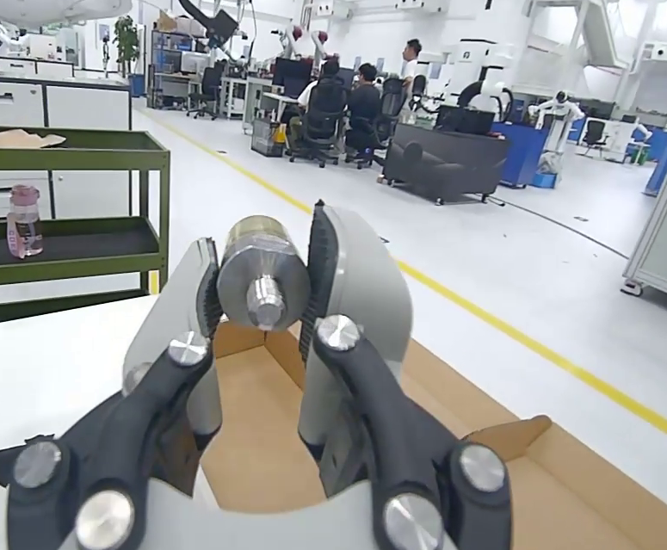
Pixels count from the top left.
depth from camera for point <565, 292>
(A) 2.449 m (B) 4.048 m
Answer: A
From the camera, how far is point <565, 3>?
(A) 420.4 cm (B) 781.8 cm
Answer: A
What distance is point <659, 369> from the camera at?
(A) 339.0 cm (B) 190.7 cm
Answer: B
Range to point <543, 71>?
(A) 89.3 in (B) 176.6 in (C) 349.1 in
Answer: B
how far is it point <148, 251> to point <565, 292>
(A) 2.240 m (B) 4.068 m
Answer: A
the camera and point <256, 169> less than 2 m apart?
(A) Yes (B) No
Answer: B
